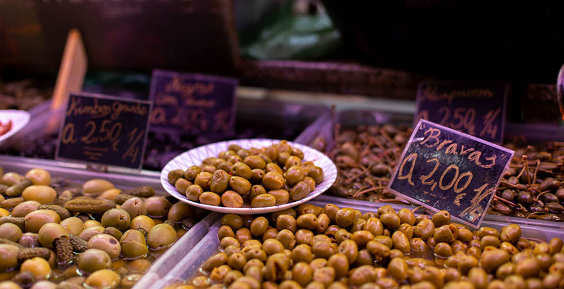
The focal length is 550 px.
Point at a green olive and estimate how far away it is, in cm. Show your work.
Location: (40, 220)
Endpoints: (25, 224), (58, 214)
Size in the image = √((58 − 25)² + (224 − 214)²) = 34 px
Physical size ≈ 3.5 cm
Distance = focal length × physical size ÷ size in the image = 550 × 3.5 ÷ 34 = 56.6 cm
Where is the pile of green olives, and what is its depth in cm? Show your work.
Location: (250, 177)
Endpoints: (170, 182), (322, 171)
Size in the image = √((322 − 170)² + (182 − 171)²) = 152 px
Physical size ≈ 16.0 cm
Distance = focal length × physical size ÷ size in the image = 550 × 16.0 ÷ 152 = 57.9 cm
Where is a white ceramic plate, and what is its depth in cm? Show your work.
Location: (247, 143)
Endpoints: (161, 172), (336, 173)
Size in the image = √((336 − 161)² + (173 − 172)²) = 175 px
Physical size ≈ 21.0 cm
Distance = focal length × physical size ÷ size in the image = 550 × 21.0 ÷ 175 = 66.0 cm
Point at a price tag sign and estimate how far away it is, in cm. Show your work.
Location: (449, 172)
Endpoints: (399, 161), (498, 182)
Size in the image = √((498 − 399)² + (182 − 161)²) = 101 px
Physical size ≈ 10.5 cm
Distance = focal length × physical size ÷ size in the image = 550 × 10.5 ÷ 101 = 57.2 cm
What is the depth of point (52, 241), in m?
0.53
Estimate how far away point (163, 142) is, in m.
0.80
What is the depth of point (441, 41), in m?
0.66
